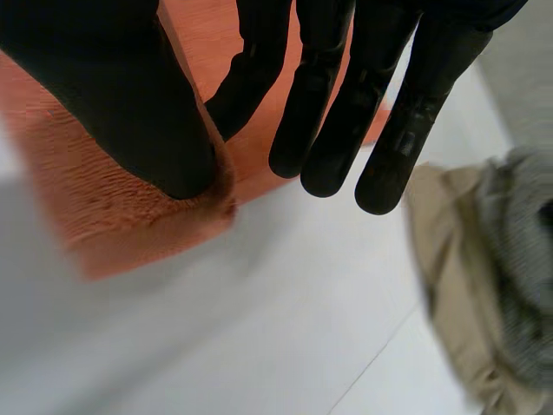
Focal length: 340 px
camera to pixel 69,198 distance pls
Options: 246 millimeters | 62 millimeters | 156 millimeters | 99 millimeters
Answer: 156 millimeters
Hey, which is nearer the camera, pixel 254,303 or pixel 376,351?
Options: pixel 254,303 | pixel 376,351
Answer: pixel 254,303
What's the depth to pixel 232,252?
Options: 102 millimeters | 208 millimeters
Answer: 208 millimeters
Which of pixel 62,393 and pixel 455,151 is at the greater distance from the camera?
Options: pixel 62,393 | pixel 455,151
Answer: pixel 455,151
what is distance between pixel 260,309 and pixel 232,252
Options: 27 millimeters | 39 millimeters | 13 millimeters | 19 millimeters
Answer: 39 millimeters
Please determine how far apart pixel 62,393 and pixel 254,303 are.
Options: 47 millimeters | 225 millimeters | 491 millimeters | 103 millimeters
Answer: 103 millimeters
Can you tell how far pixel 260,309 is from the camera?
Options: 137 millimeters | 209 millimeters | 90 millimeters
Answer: 209 millimeters
